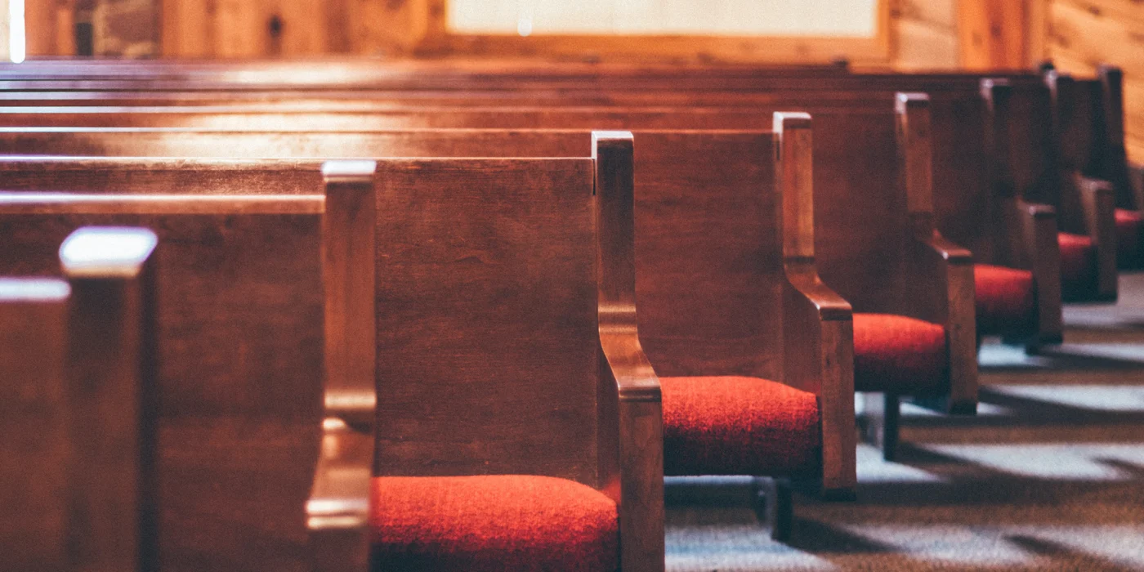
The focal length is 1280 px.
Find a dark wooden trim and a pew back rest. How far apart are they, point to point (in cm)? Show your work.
Dark wooden trim: pixel (812, 308), depth ~ 221.3 cm
Pew back rest: pixel (486, 318), depth ~ 198.7 cm
Difference across the image ~ 55.0 cm
Depth difference = 221.3 - 198.7 = 22.6 cm
Straight-line distance = sqrt(difference across the image**2 + depth difference**2) = sqrt(55.0**2 + 22.6**2) = 59.5 cm
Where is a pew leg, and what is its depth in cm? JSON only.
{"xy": [881, 422], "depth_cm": 302.0}
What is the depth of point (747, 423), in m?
2.138
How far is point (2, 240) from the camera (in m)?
1.721
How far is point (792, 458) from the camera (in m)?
2.176
